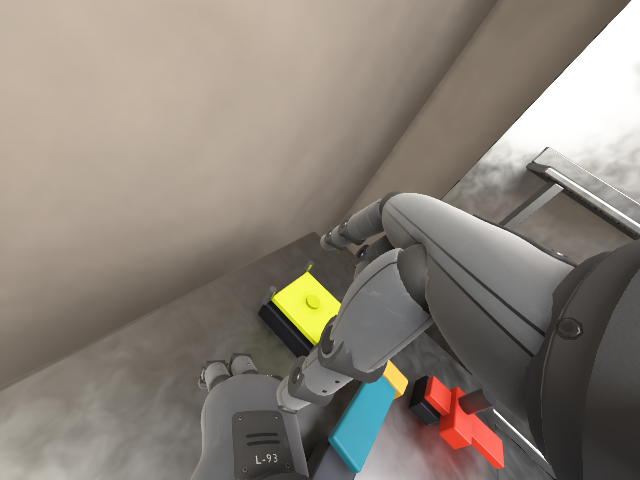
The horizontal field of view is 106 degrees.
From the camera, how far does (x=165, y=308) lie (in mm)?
489

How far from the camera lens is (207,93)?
56.0 centimetres

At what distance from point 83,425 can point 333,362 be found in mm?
454

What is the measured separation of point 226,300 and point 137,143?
1.280 feet

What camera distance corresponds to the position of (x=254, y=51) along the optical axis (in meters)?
0.575

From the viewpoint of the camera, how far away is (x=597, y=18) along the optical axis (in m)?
1.374

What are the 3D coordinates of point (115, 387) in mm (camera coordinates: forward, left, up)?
(374, 314, -226)

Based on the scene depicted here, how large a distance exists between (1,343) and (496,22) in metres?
2.738

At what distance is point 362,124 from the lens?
4.296 feet

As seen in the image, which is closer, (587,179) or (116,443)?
(116,443)

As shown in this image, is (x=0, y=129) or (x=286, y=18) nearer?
(x=0, y=129)

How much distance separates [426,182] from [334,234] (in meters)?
2.145

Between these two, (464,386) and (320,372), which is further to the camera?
(464,386)

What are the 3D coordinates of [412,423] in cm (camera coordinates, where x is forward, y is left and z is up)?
(57.1, -21.7, -43.0)

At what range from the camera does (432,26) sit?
1141 mm

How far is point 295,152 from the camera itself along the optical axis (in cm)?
100.7

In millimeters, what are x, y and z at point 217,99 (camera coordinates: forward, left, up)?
(588, 248, 339)

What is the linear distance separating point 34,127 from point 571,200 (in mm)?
1673

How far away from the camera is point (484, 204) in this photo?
3.981 ft

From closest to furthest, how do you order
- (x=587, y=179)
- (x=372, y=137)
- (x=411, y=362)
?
(x=411, y=362), (x=587, y=179), (x=372, y=137)

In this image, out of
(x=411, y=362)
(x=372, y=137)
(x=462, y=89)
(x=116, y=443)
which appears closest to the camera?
(x=116, y=443)

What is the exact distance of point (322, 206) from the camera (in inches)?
69.57

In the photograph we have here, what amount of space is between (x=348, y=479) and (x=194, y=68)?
80.4 cm
